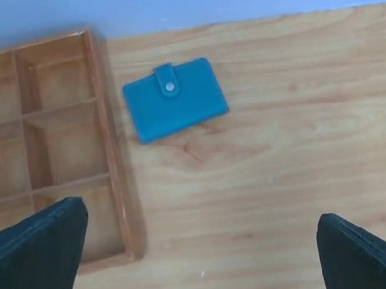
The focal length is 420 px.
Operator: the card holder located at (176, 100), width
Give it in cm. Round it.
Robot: 10 cm.
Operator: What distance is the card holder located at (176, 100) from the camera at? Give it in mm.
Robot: 476 mm.
